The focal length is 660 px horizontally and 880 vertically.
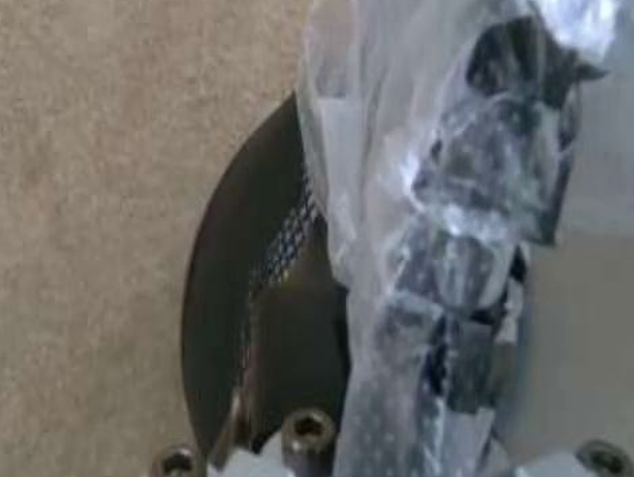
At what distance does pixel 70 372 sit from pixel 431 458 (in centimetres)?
31.0

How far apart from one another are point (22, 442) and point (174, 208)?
0.130 m

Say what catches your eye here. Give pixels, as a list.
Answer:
- crinkly plastic liner (443, 231)

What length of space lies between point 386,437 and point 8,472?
32.1cm

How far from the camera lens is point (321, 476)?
99 millimetres

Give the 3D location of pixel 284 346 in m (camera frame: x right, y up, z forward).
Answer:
(-0.006, -0.015, 0.121)

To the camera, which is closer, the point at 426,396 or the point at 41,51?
the point at 426,396

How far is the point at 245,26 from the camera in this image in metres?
0.403

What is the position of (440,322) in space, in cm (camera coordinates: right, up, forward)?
(1.7, -0.9, 9.1)

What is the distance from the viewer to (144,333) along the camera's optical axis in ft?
1.210

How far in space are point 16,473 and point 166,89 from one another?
18.4 centimetres

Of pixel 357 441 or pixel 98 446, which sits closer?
pixel 357 441

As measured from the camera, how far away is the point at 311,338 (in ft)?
0.397

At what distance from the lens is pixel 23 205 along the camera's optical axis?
1.183 feet

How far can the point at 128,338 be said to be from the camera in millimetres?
366

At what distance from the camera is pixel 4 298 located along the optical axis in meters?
0.353

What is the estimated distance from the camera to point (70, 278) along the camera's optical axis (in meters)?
0.362
